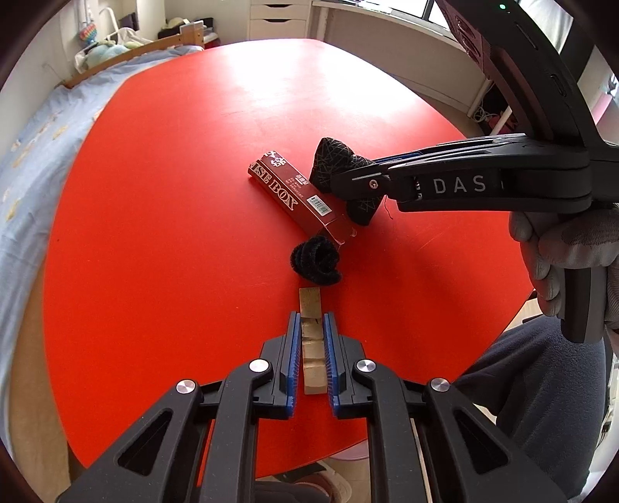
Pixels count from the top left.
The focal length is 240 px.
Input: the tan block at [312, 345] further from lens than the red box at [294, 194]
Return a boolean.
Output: False
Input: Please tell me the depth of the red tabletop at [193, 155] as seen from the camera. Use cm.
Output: 18.0 cm
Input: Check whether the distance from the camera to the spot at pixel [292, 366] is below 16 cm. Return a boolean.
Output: True
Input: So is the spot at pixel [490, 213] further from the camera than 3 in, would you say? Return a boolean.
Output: True
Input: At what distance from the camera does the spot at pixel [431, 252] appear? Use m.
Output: 0.160 m
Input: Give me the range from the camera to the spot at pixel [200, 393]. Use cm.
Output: 6.6 cm
